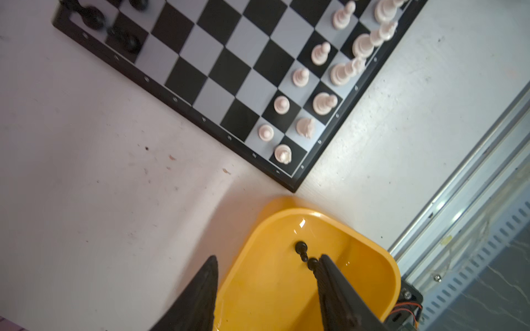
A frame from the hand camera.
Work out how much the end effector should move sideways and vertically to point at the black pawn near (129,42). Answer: left 12.6 centimeters; up 10.5 centimeters
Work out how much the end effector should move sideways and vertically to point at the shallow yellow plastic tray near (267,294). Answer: right 0.4 centimeters; down 17.8 centimeters
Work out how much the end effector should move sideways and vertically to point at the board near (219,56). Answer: left 4.4 centimeters; up 9.3 centimeters
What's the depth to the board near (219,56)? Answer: roughly 18.4 centimeters
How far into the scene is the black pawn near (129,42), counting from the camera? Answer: roughly 17.4 centimeters
